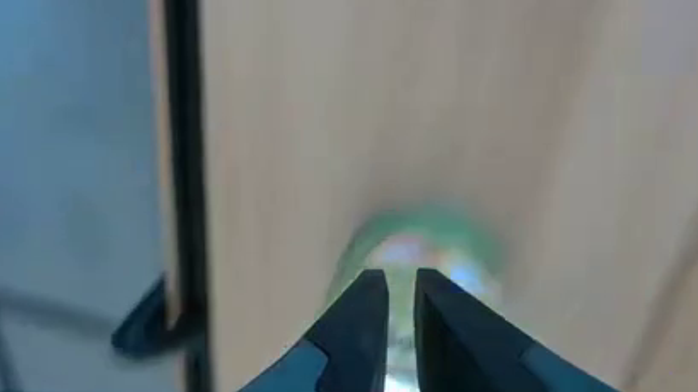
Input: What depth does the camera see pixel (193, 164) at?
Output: That's 25.5 centimeters.
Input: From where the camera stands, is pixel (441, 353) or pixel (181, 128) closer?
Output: It's pixel (441, 353).
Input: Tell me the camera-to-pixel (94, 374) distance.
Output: The camera is 177.3 centimeters from pixel (94, 374).
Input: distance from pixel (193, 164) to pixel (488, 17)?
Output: Looks like 14.4 centimeters.
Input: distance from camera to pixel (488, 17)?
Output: 19.3 centimeters.
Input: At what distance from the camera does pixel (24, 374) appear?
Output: Looks like 186.5 centimeters.
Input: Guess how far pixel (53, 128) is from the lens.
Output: About 136.8 centimeters from the camera.
